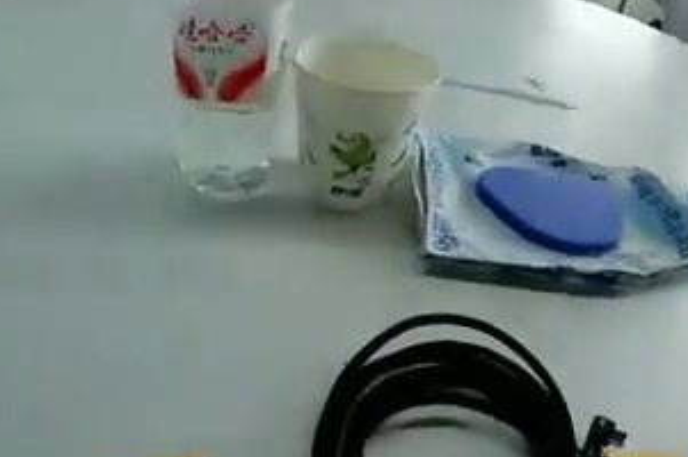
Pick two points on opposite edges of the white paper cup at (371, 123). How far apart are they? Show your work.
Physical size ≈ 5.6 cm
Edges: (300, 123), (417, 123)
Size in the image = 417 - 300 = 117 px
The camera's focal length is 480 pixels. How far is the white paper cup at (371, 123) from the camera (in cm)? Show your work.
Distance = focal length · physical size / size in the image = 480 · 5.6 / 117 = 23.0 cm
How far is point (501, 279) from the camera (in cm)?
25.7
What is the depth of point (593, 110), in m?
0.459
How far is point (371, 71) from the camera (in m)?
0.244
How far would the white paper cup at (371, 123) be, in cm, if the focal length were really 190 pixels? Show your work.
Distance = focal length · physical size / size in the image = 190 · 5.6 / 117 = 9.1 cm
